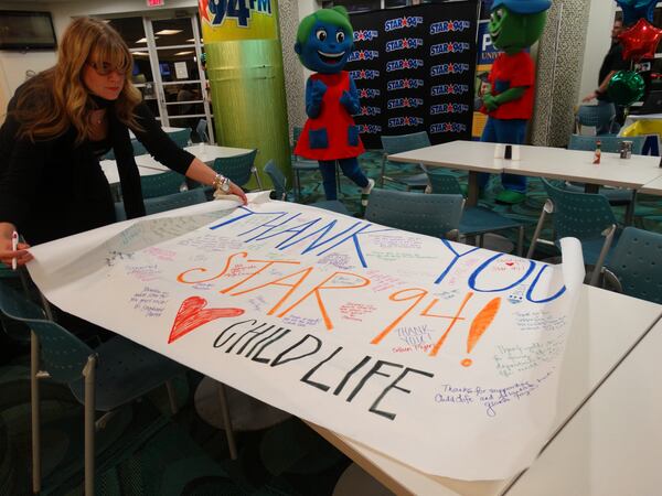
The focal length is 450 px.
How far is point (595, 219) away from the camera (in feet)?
7.14

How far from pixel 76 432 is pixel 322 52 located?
3236 mm

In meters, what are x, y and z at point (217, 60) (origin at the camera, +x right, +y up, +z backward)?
(-1.20, 2.00, -4.78)

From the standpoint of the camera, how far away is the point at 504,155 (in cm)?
326

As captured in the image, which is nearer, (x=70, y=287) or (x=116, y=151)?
(x=70, y=287)

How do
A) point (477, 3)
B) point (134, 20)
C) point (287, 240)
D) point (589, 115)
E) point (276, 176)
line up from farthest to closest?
point (134, 20) > point (477, 3) > point (589, 115) > point (276, 176) > point (287, 240)

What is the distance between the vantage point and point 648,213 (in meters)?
4.16

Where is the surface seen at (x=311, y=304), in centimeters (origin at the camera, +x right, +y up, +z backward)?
(-5, -15, -122)

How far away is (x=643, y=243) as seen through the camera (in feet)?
5.04

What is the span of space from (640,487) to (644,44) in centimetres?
471

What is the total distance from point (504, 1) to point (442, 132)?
3.32m

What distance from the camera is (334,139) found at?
3.87 meters

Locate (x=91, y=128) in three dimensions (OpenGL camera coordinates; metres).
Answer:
(-0.89, 0.44, -1.67)

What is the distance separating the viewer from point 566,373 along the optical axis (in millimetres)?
912

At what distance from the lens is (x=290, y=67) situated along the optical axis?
294 inches

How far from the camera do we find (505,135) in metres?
4.33

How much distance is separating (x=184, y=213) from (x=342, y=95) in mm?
2328

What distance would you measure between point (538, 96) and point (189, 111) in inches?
250

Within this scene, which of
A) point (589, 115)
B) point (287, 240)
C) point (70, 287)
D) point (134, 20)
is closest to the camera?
point (70, 287)

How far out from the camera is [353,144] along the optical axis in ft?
12.9

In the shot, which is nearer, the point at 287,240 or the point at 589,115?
the point at 287,240

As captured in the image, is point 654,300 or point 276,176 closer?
point 654,300

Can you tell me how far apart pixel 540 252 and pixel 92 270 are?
305 centimetres
